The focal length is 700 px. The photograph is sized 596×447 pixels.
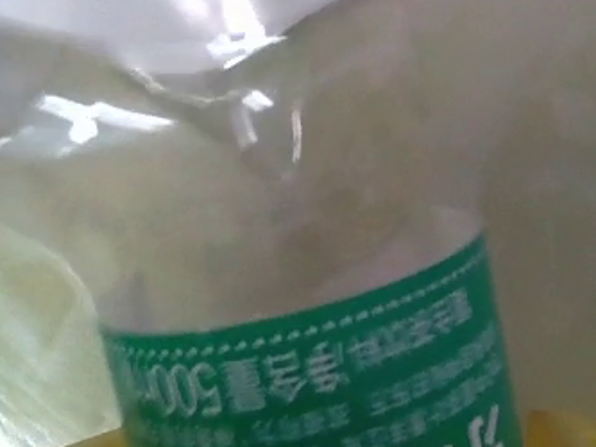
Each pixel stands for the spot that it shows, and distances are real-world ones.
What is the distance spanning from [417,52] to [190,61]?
0.03m

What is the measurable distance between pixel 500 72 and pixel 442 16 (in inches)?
0.43

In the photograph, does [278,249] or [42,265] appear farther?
[42,265]

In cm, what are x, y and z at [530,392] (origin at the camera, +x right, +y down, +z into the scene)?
(3.2, 2.4, 9.7)

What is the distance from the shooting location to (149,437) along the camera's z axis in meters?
0.07

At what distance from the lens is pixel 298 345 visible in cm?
6.4

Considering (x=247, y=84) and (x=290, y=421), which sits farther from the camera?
(x=247, y=84)

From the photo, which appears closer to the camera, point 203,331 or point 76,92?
point 203,331

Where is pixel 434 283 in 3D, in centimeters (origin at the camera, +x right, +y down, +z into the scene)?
(1.3, 0.6, 6.9)

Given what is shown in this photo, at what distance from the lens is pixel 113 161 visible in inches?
4.00

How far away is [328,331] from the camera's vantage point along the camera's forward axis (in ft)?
0.21

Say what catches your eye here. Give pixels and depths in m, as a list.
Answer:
- bottle [285, 337]: 0.064 m

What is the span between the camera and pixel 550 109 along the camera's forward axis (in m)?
0.09

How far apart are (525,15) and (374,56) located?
0.070 ft

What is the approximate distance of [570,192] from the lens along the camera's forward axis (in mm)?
94

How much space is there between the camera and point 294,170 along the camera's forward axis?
0.10 m

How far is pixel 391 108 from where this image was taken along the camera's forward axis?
9.5 cm

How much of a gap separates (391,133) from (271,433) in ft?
0.15
